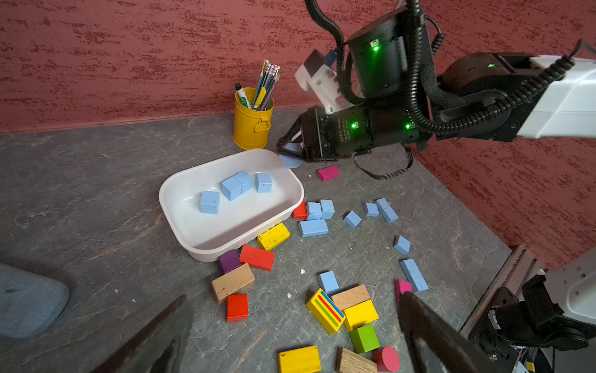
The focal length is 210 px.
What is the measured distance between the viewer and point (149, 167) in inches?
17.41

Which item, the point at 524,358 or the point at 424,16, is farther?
the point at 524,358

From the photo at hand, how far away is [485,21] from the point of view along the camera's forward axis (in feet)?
1.847

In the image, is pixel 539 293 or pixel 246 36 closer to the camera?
pixel 539 293

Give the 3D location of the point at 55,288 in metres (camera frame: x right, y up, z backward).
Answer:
(-0.304, -0.123, -0.265)

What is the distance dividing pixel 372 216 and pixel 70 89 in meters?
0.707

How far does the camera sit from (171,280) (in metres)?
0.331

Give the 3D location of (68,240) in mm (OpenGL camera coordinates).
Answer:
(-354, -81, -325)

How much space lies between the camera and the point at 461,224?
1.977 ft

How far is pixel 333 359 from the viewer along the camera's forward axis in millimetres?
325

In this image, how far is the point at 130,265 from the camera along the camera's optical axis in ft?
1.073

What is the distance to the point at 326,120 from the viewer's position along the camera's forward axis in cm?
28.2

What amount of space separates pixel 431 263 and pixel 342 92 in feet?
1.468

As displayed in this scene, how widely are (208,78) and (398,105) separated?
1.623 ft

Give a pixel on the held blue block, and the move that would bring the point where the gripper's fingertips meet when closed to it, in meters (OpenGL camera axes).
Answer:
[289, 161], offset (-0.010, 0.086, -0.247)

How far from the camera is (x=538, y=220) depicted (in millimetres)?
574

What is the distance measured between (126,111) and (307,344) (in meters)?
0.610

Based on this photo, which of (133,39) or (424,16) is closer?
(424,16)
